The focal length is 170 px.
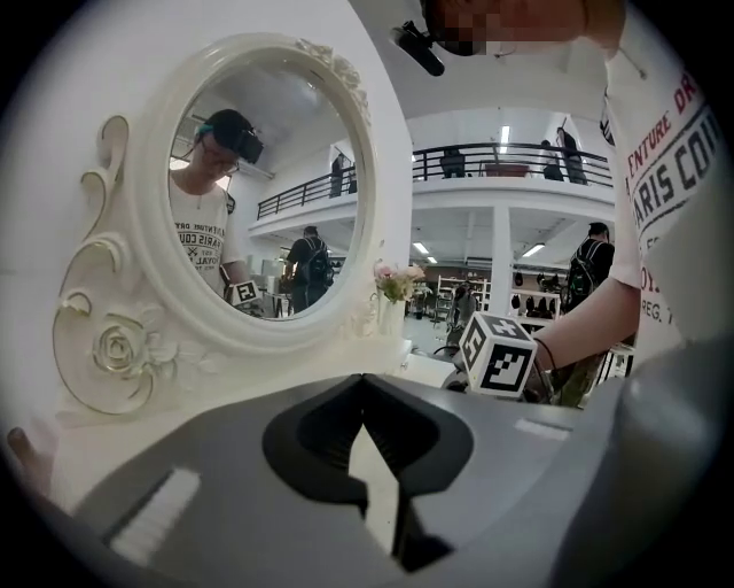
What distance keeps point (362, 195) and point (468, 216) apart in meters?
3.34

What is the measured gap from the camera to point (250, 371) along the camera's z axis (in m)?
0.22

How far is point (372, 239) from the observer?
1.587 ft

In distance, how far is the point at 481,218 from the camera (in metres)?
2.91

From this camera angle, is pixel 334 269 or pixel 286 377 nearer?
pixel 286 377

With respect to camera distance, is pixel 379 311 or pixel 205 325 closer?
pixel 205 325

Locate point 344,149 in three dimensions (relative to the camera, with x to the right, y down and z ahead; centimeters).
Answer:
(-5.7, -40.0, 40.6)

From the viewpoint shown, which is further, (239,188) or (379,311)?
(379,311)

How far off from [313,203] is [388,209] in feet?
1.03

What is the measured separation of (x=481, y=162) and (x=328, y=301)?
401.9 cm

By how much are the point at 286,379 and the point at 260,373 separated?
0.180 ft

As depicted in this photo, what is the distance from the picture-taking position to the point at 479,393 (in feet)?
0.50

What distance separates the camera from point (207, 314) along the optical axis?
160 millimetres

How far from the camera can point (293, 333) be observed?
281 millimetres

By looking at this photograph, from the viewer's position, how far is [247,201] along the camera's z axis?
21.7cm

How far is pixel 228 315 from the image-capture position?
18.5 centimetres

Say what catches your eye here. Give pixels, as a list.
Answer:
- carved oval mirror [258, 184]

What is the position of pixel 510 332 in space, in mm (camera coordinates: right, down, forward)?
(166, 46, 161)
